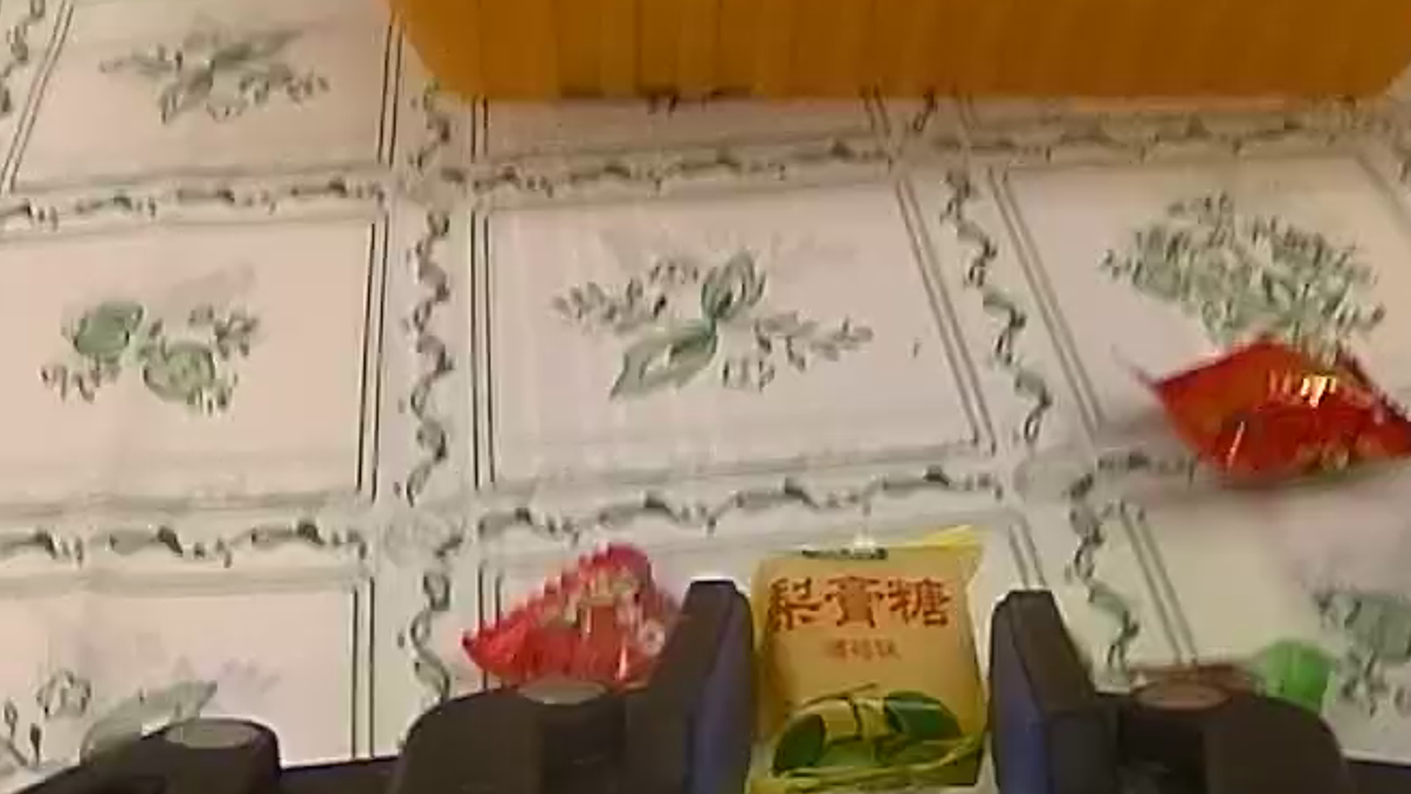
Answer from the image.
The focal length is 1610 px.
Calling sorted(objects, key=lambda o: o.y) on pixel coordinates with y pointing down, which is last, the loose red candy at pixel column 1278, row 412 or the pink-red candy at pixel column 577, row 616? The pink-red candy.
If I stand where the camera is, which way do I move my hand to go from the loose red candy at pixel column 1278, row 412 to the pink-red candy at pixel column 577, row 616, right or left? Left.
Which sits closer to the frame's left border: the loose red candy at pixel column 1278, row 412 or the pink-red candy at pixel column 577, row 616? The pink-red candy.
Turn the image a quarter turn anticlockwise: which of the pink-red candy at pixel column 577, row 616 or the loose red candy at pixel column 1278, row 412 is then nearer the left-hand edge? The loose red candy.
